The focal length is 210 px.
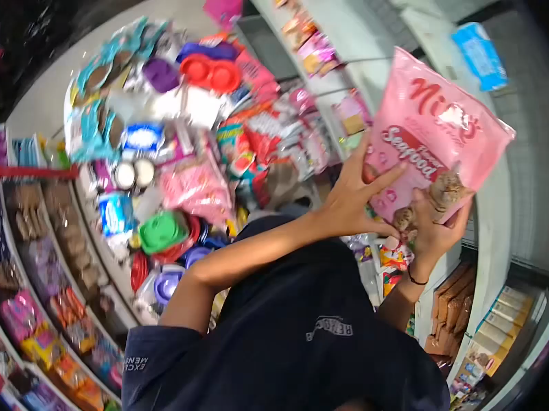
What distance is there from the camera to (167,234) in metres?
0.690

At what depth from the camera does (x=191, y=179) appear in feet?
2.651

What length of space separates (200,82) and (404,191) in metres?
0.903

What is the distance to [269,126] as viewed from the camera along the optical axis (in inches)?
40.40

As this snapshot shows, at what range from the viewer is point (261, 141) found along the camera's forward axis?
102.5 cm

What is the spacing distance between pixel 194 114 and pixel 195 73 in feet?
0.650

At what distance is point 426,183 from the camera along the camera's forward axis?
0.748ft

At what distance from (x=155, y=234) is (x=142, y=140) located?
35.9cm

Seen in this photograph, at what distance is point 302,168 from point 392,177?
39.28 inches

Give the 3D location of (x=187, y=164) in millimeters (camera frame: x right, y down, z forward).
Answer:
(-365, -175, 826)

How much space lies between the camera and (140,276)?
0.837 meters

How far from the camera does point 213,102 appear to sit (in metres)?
0.847

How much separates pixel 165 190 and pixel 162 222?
0.182 m

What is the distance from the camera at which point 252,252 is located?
342 millimetres

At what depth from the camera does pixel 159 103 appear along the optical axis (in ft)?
2.230

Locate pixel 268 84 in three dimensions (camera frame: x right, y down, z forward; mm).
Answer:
(-21, -579, 889)

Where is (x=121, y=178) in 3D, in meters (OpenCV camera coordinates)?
(-0.676, -0.119, 0.748)
